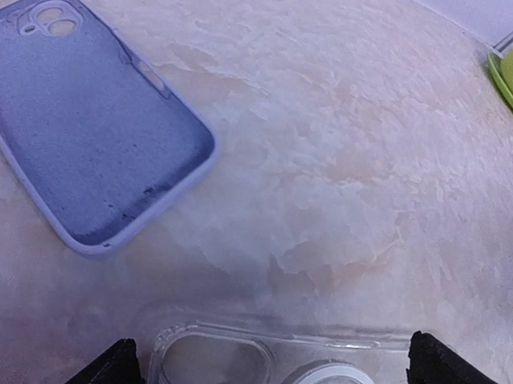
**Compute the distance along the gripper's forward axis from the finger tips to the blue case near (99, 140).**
approximately 56 millimetres

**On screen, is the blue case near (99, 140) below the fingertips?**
no

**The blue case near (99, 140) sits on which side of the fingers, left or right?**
left

